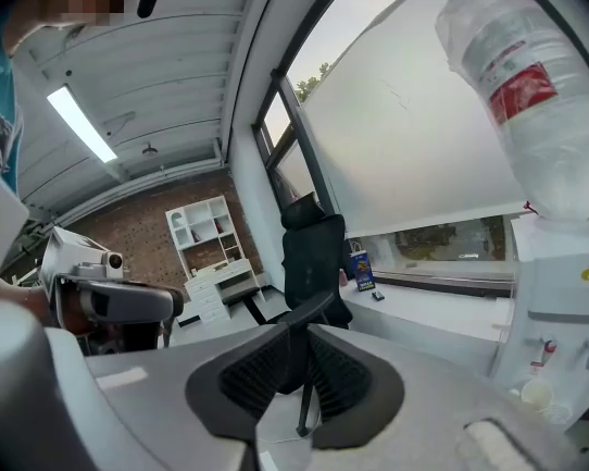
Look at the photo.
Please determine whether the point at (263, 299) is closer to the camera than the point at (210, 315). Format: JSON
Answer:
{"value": false}
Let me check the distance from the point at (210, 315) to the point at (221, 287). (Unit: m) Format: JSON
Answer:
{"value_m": 0.57}
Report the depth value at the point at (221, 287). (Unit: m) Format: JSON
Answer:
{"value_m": 2.63}
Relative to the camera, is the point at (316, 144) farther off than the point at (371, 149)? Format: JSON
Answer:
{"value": true}
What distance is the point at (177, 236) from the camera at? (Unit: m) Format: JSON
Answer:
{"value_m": 2.38}
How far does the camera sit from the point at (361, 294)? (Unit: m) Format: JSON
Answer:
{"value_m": 1.07}
